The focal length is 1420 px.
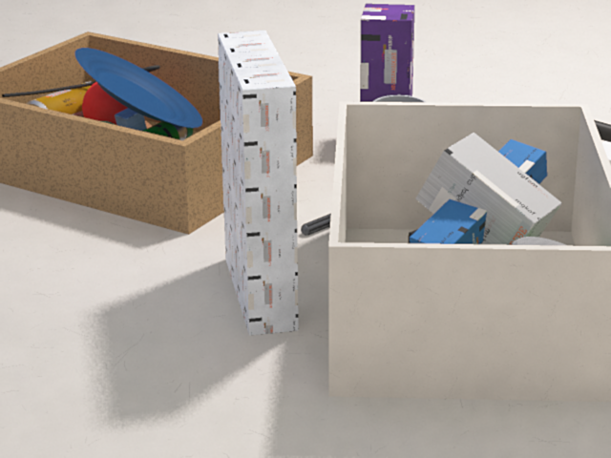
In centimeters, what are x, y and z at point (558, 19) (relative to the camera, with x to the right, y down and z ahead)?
(46.3, -38.3, 259.8)

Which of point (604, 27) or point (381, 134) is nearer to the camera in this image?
point (381, 134)

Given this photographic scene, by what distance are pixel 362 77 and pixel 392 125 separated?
0.26 metres

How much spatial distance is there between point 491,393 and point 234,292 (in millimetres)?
357

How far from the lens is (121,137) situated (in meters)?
1.79

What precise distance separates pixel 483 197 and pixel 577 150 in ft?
0.87

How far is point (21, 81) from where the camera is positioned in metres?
2.04

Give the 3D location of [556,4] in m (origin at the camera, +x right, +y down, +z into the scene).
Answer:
(0.474, -0.425, 2.685)

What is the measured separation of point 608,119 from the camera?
2.14 metres

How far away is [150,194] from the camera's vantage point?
5.900ft

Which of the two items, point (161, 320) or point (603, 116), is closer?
point (161, 320)

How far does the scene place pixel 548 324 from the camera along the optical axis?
54.97 inches

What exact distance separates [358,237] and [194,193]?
213mm

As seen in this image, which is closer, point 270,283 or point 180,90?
point 270,283

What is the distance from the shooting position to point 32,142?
1.88 meters

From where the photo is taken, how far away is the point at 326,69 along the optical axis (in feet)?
7.74

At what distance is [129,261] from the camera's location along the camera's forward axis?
1.72 metres
